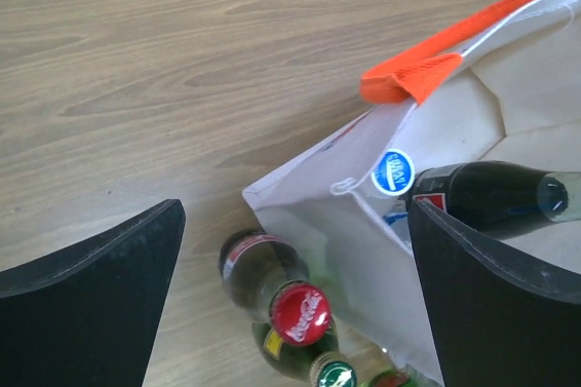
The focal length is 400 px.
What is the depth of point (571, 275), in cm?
7.9
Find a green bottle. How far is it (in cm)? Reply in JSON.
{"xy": [316, 363], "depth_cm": 24.5}
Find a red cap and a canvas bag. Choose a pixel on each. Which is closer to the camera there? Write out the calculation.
Red cap: at (301, 314), depth ≈ 18.0 cm
Canvas bag: at (527, 83), depth ≈ 43.2 cm
Depths: 18.0 < 43.2
Closer: red cap
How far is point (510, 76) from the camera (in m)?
0.450
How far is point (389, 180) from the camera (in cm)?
24.1
